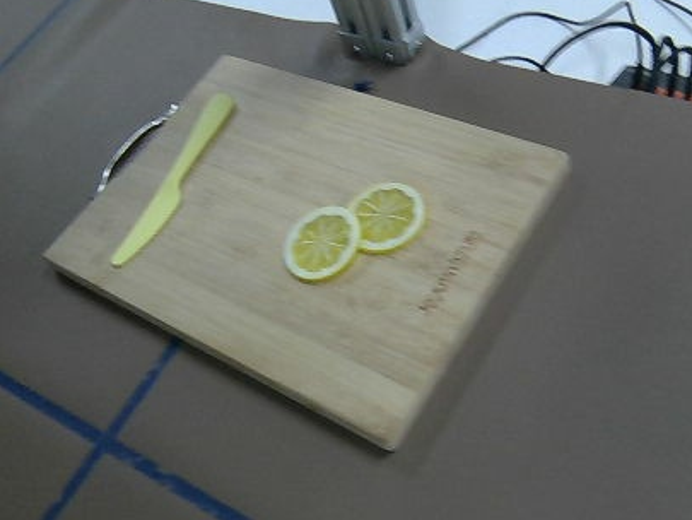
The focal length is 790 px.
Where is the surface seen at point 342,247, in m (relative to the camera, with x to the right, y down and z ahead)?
(-0.002, -0.009, 0.541)

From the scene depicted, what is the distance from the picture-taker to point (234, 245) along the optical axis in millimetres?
574

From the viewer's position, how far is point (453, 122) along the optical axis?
1.921ft

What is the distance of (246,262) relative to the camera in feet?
1.84

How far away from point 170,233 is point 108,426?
0.15 metres

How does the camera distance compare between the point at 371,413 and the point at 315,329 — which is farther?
the point at 315,329

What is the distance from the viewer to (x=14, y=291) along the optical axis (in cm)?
63.3

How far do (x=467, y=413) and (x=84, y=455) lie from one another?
25.4cm

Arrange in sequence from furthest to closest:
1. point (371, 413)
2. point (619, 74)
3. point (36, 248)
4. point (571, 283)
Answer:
point (619, 74), point (36, 248), point (571, 283), point (371, 413)

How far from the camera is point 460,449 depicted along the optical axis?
451 mm

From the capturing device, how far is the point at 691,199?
50.6 centimetres

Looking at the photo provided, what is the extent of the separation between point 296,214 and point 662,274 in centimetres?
25.3

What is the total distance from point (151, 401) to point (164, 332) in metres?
0.05

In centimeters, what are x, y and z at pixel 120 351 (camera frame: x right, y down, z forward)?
(-16.0, 6.5, 56.6)

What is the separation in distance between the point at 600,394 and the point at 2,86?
65.5cm

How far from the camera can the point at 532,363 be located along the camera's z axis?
0.47 metres

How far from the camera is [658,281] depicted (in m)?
0.48

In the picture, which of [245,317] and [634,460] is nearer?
[634,460]

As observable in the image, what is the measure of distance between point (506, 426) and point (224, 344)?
19.3cm

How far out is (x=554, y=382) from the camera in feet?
1.50

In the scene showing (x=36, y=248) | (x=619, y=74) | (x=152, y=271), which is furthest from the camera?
(x=619, y=74)

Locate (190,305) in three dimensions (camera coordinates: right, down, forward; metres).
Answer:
(-0.108, 0.032, 0.554)

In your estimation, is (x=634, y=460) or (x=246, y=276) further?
(x=246, y=276)
